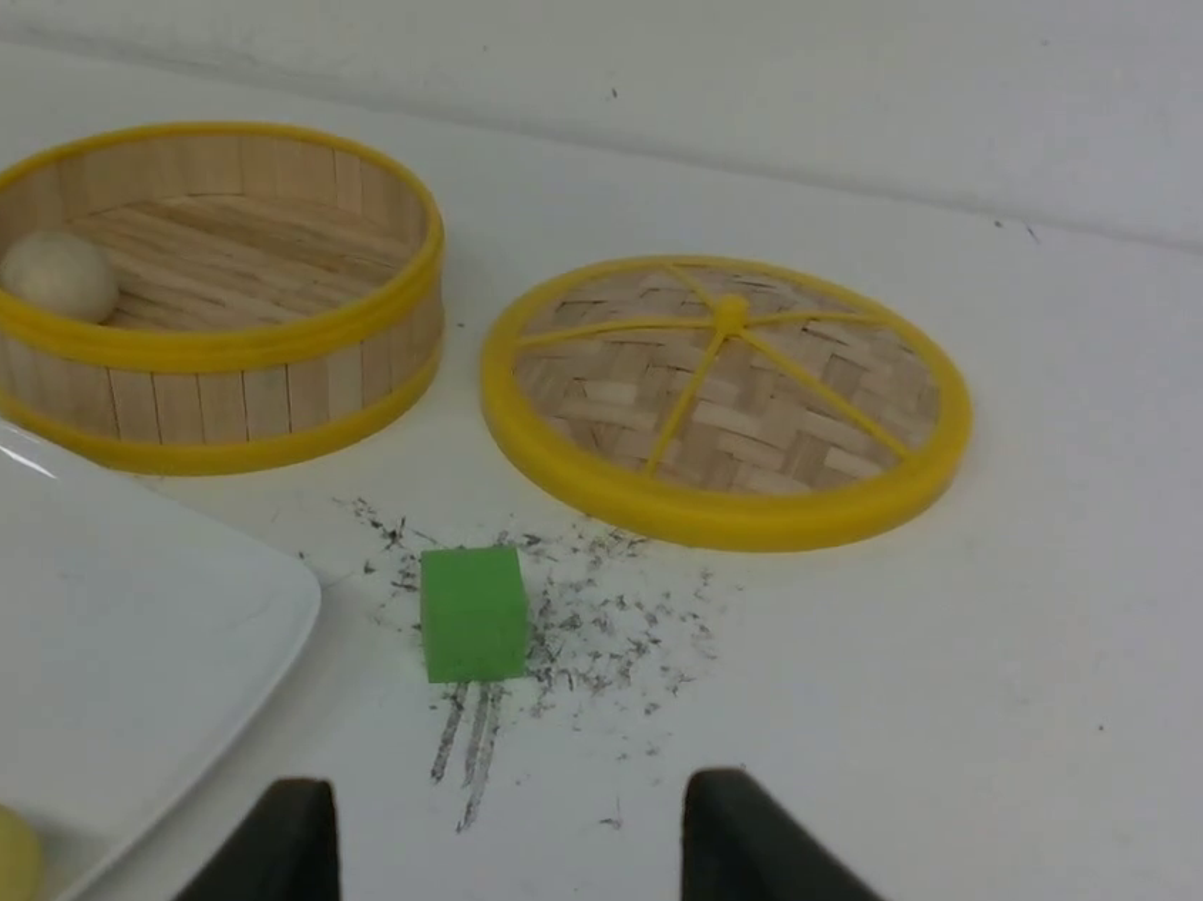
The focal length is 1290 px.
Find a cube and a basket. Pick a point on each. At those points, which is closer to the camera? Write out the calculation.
Cube: pixel (476, 602), depth: about 44.4 cm
Basket: pixel (261, 353), depth: about 51.9 cm
Comparison: 44.4 < 51.9
Closer to the camera: cube
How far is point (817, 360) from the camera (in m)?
0.57
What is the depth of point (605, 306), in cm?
61.4
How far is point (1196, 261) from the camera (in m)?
0.73
